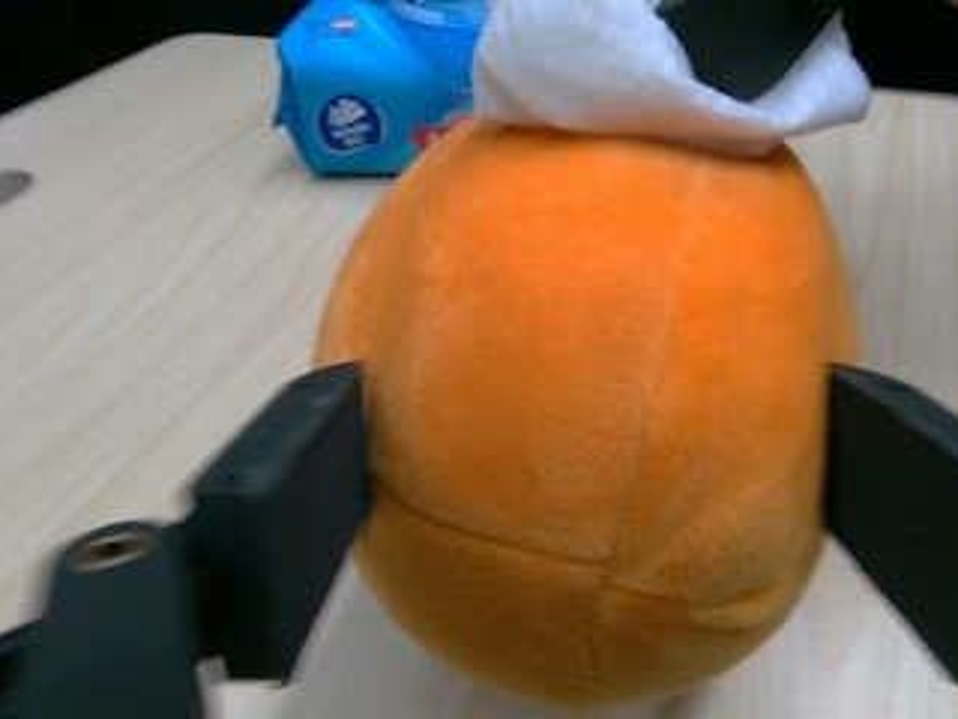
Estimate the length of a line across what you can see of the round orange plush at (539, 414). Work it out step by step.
Actual size ≈ 6.3 cm
Edges: (366, 399), (825, 439)
Apparent size = √((825 − 366)² + (439 − 399)²) = 461 px
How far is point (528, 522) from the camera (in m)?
0.078
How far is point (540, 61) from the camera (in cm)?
9.9
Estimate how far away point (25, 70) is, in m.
1.383
